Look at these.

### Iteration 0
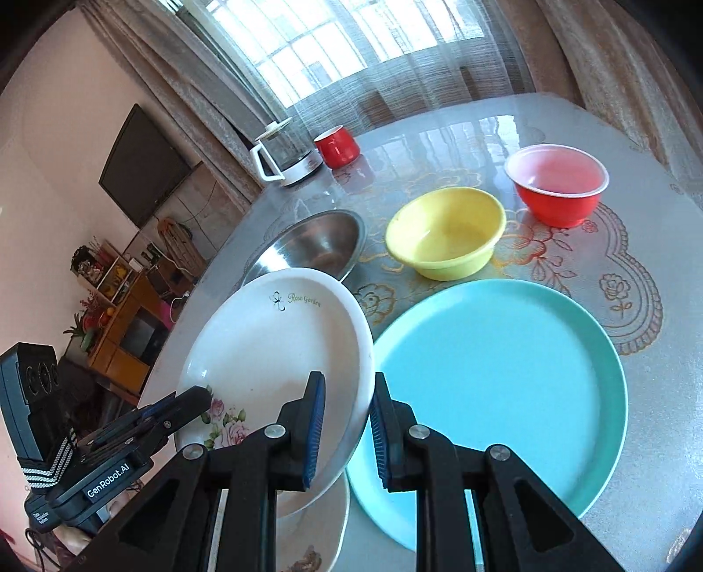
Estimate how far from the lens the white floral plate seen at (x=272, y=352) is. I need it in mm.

Approx. 166 mm

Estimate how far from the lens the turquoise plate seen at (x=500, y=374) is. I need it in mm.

Approx. 160 mm


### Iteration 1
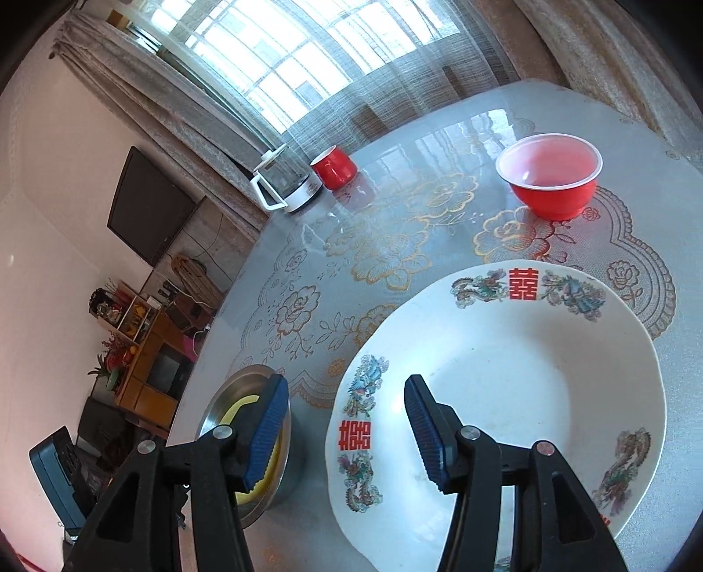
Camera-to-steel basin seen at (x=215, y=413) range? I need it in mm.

Approx. 279 mm

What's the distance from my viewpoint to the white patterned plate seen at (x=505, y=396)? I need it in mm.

Approx. 141 mm

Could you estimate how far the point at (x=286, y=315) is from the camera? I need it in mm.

Approx. 400 mm

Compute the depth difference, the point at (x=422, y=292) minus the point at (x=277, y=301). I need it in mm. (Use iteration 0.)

Approx. 70 mm

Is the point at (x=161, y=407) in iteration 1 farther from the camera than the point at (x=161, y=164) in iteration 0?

Yes

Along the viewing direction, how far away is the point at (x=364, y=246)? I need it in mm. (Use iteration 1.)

Approx. 378 mm

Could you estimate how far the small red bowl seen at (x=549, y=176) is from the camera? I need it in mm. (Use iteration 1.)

Approx. 210 mm

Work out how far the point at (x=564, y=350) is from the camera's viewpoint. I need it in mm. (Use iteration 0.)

Approx. 141 mm

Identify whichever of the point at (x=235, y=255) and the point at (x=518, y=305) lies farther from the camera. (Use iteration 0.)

The point at (x=235, y=255)

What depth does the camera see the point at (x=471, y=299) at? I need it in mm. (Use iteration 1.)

Approx. 168 mm

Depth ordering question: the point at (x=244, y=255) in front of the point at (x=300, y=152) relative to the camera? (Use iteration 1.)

No

